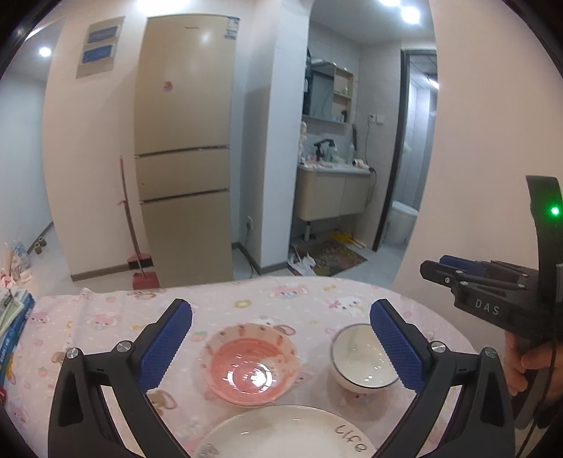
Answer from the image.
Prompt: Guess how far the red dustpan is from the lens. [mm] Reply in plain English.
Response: The range from the camera to the red dustpan is 1352 mm.

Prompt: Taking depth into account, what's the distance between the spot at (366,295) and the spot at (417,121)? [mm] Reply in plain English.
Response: Taking depth into account, the spot at (366,295) and the spot at (417,121) are 3322 mm apart.

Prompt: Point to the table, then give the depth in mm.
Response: (105,317), 309 mm

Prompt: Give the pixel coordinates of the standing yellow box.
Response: I can't answer that: there isn't a standing yellow box in the photo.

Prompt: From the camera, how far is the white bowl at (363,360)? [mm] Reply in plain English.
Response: The white bowl at (363,360) appears at a camera distance of 303 mm.

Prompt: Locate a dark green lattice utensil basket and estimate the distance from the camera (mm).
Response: I can't find the dark green lattice utensil basket in this picture.

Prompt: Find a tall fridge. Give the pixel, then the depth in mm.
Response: (183,140), 936 mm

